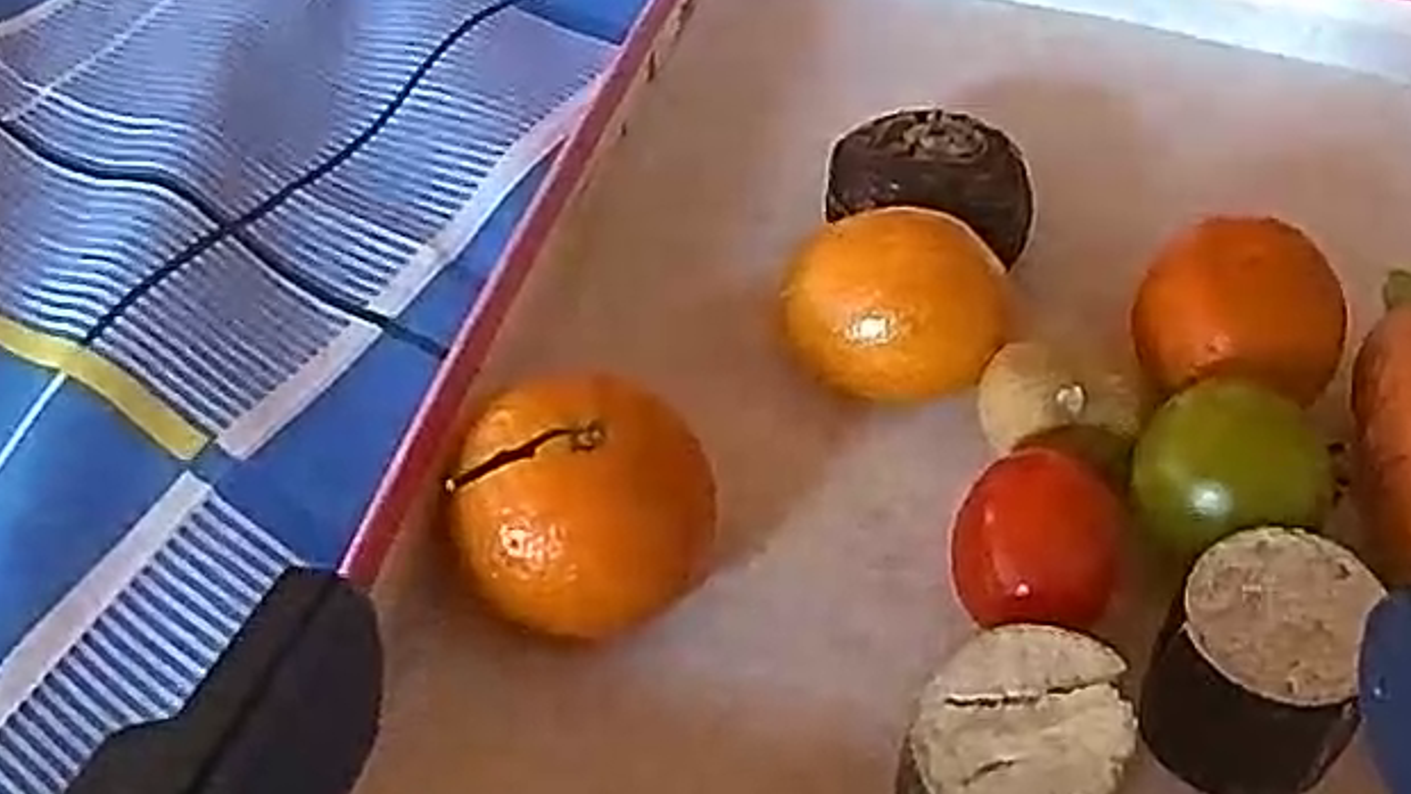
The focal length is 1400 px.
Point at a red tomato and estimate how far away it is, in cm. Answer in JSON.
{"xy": [1034, 535], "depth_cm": 20.3}
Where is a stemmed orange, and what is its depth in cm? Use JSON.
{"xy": [579, 506], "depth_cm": 18.6}
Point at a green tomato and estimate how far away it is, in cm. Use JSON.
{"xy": [1227, 460], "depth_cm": 21.1}
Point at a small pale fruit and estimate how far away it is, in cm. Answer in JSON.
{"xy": [1057, 392], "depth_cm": 22.4}
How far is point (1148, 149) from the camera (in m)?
0.318
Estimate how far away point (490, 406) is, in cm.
20.1
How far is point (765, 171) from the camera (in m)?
0.294
